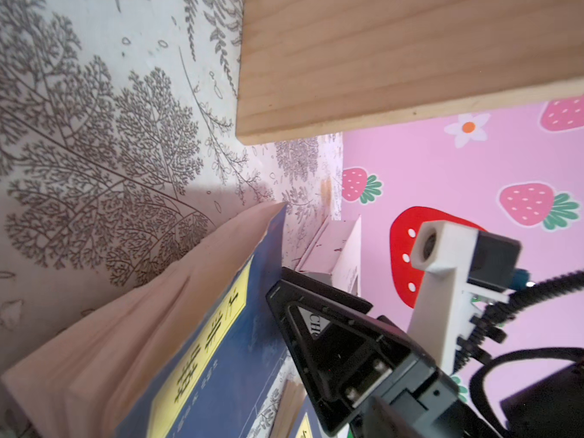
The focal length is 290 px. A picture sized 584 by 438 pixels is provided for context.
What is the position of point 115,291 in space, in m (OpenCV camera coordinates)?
(-0.065, 0.025, 0.094)

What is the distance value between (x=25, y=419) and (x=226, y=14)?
202 millimetres

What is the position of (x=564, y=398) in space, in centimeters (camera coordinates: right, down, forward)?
(14.4, 9.1, 17.8)

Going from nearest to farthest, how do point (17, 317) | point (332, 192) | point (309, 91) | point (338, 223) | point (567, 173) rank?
point (17, 317), point (309, 91), point (338, 223), point (332, 192), point (567, 173)

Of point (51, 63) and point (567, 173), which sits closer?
point (51, 63)

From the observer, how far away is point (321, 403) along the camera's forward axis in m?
0.158

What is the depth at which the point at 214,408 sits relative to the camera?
0.124 m

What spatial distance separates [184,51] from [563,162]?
24.03 inches

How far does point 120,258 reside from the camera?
0.097 meters

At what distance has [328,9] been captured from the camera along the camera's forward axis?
18.0 cm

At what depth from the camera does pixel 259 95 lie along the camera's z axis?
0.185 metres

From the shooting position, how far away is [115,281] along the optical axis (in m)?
0.094

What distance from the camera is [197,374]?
0.098 m

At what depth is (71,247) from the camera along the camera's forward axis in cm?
7.9

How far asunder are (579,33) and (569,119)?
1.668 feet

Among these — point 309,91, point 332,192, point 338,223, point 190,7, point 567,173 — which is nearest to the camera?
point 190,7

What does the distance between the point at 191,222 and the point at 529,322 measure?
0.582 meters

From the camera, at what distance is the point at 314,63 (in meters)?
0.178

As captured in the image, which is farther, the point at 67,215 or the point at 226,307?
the point at 226,307

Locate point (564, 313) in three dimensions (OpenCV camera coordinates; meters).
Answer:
(0.401, 0.136, 0.508)

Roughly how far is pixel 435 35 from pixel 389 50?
19 mm

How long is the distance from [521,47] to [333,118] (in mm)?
78

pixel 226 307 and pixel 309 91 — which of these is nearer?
pixel 226 307
